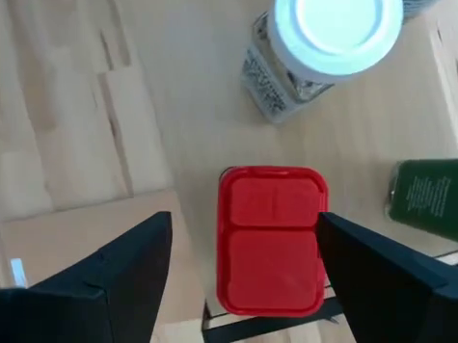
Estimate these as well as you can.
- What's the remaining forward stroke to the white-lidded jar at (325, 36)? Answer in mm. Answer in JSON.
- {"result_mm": 22}
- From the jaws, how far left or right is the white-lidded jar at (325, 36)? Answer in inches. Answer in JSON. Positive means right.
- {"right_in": 1.1}
